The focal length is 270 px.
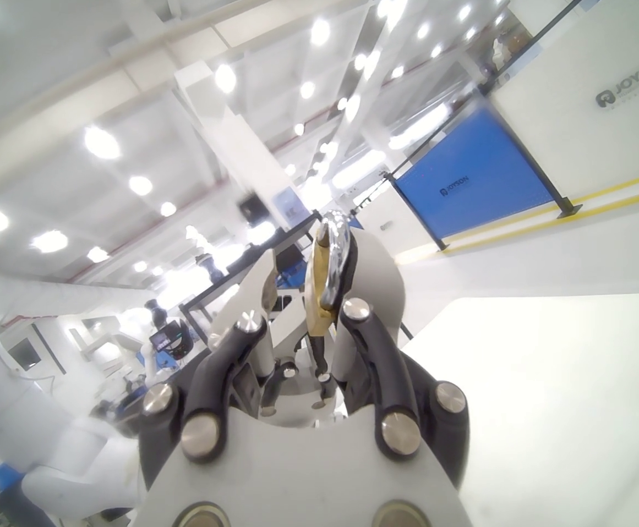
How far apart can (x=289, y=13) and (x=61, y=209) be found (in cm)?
410.7

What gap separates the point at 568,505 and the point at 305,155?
245.39 inches

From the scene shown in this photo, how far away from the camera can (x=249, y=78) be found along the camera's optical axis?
140.93 inches

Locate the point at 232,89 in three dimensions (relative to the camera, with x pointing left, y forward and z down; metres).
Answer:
(1.207, 3.551, -2.421)

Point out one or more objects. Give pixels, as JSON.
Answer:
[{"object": "padlock", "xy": [317, 289]}]

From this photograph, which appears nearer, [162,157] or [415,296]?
[415,296]

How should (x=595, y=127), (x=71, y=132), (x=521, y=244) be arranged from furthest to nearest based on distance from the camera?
1. (x=71, y=132)
2. (x=521, y=244)
3. (x=595, y=127)

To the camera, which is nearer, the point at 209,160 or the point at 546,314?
the point at 546,314

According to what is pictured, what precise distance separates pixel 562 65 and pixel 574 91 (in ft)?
0.551

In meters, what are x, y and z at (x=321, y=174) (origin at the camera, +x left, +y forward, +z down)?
(-0.070, 6.253, -2.112)

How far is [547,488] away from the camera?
228 mm

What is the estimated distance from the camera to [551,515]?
0.208 m

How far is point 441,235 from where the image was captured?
331.4 cm

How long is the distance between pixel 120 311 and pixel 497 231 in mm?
7485

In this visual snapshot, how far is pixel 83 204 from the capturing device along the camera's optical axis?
12.434 feet

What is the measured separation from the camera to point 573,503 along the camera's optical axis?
0.204 m

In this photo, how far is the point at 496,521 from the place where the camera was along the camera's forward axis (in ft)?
0.766

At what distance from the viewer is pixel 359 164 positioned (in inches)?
247.82
